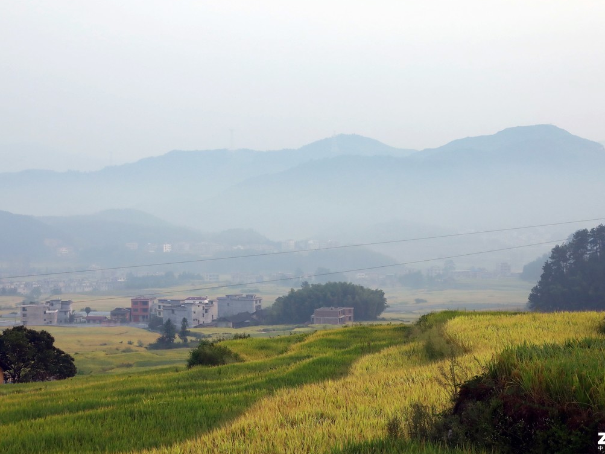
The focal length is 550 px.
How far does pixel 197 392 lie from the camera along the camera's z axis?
527 inches

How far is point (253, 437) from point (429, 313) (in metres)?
25.7

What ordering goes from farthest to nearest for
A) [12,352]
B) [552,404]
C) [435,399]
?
[12,352] → [435,399] → [552,404]

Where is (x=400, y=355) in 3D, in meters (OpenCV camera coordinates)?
(2.87, 3.76, 15.89)

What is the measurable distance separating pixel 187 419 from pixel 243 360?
15.5 m

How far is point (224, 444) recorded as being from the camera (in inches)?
268

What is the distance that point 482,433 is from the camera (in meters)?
5.82

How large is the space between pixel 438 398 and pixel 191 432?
12.9 feet

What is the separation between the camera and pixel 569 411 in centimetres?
552

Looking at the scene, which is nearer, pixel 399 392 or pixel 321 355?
pixel 399 392

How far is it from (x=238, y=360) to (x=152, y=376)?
17.3 ft

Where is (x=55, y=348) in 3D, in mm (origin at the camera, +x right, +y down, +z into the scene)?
(-19299, 9518, 43621)

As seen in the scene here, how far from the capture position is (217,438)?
728cm

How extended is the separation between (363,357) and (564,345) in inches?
335

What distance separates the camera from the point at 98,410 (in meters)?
11.7

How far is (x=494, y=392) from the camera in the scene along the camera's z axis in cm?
622

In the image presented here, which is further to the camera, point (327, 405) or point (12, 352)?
point (12, 352)

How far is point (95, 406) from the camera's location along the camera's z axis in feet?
41.4

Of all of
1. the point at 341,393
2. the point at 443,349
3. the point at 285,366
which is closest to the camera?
the point at 341,393

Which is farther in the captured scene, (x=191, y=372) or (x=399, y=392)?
(x=191, y=372)

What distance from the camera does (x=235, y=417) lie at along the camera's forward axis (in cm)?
943

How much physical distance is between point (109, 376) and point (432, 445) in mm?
25157

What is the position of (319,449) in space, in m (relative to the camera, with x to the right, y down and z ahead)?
(0.20, 2.50, 6.17)
